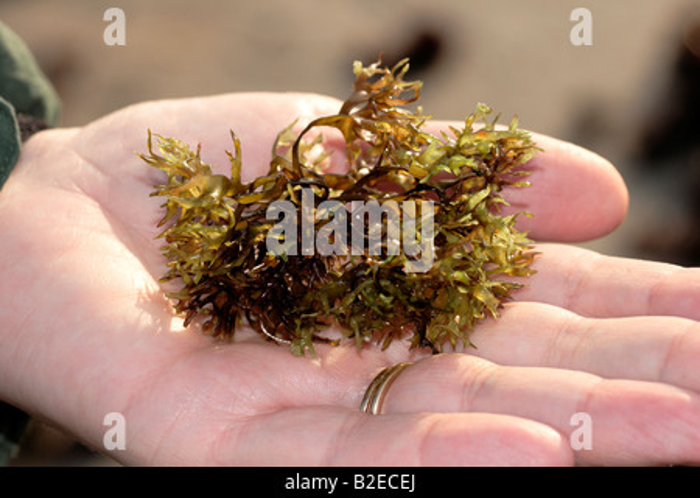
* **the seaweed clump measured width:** 3 inches
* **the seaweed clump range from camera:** 11 inches
